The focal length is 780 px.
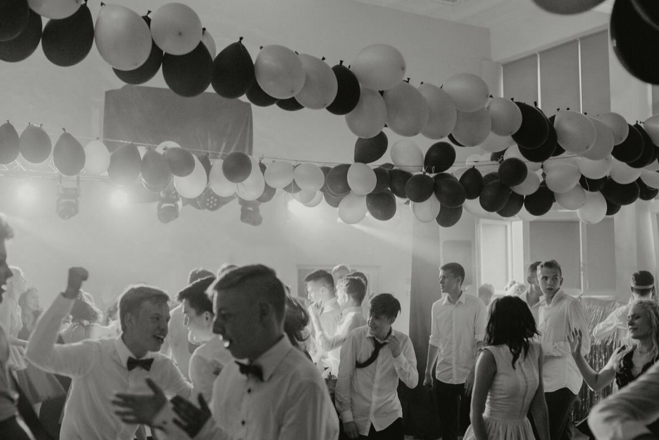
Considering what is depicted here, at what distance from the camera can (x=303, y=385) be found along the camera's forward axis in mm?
2177

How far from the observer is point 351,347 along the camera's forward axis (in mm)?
5121

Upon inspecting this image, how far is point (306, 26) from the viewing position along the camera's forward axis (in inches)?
450

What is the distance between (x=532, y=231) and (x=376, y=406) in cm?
772

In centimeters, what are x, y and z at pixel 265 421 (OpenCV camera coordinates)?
(-18, 57, 220)

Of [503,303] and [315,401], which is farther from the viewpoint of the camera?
[503,303]

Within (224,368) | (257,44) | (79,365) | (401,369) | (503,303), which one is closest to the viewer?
(224,368)

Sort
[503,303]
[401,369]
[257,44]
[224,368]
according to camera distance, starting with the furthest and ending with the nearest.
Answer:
1. [257,44]
2. [401,369]
3. [503,303]
4. [224,368]

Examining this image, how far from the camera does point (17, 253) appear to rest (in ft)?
29.3

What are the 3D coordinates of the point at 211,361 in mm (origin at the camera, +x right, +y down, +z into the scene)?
(-547, 659, 3602)

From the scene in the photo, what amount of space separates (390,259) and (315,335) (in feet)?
16.5

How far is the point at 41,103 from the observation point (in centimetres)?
943

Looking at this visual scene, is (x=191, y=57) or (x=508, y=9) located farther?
(x=508, y=9)

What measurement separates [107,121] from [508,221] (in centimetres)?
645

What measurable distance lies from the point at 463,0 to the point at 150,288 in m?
9.62

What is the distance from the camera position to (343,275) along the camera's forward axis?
9.04 metres

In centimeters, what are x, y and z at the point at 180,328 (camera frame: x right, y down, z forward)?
(-129, 95, 671)

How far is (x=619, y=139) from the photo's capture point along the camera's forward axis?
19.3 feet

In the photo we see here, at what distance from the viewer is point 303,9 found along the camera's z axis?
1145 cm

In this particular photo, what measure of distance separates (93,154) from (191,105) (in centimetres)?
321

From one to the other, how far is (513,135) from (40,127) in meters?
3.88

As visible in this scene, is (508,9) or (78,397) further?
(508,9)

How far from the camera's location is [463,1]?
1188cm
